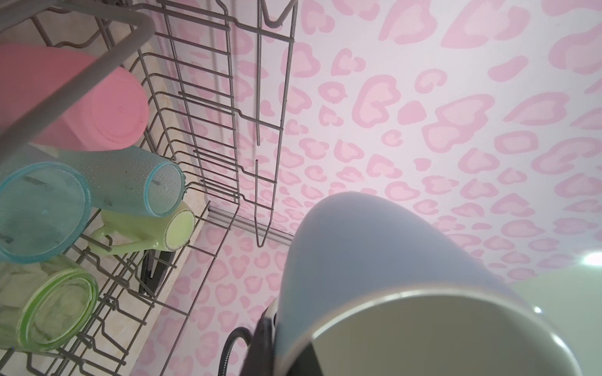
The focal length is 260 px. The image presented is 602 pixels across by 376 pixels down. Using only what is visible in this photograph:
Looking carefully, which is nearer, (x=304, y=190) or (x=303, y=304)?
(x=303, y=304)

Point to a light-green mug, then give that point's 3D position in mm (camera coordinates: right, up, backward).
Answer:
(159, 230), at (-178, -50, -308)

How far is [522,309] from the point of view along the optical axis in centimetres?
6.8

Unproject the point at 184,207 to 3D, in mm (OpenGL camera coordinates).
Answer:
(-159, -24, -337)

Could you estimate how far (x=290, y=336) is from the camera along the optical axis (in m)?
0.072

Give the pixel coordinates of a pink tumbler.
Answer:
[35, 74]

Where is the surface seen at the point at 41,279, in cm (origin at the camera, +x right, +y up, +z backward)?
(-20.6, -6.8, -18.7)

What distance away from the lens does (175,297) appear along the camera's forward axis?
80.6 cm

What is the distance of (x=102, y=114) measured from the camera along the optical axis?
0.173 m

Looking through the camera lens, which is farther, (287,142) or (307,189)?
(307,189)

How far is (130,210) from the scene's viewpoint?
0.253 metres

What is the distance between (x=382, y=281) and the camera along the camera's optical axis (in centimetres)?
6.7

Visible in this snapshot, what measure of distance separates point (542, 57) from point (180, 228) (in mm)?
495

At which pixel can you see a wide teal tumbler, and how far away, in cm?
[34, 211], 13.3 cm

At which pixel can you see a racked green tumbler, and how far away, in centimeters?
[19, 306], 17.5 centimeters

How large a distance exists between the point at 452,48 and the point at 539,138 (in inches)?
8.26

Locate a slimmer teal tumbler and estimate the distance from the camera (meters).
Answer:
(143,179), 0.240 meters

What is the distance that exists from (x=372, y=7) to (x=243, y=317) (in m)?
0.820

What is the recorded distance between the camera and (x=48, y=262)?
0.198m

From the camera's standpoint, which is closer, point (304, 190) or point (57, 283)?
point (57, 283)

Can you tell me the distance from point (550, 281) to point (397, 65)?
0.706 metres

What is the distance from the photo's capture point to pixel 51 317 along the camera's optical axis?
0.646 feet
